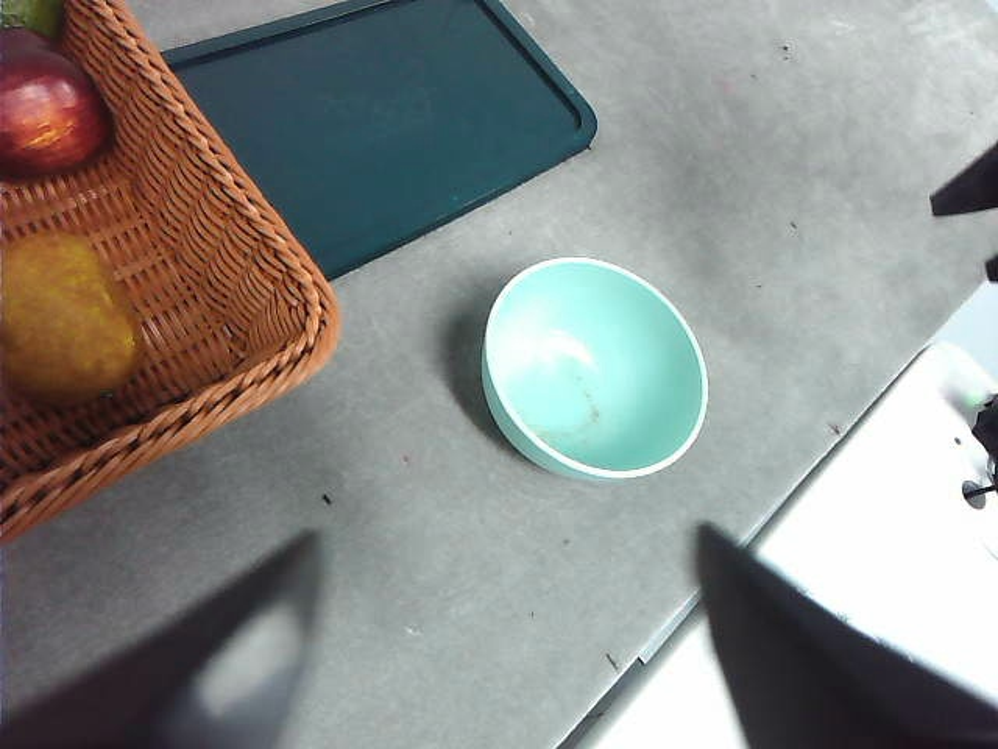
* **distance, fingertips to the wicker basket located at [201, 314]:** 0.272 m
* **distance, fingertips to the golden-brown fruit located at [63, 322]:** 0.235 m
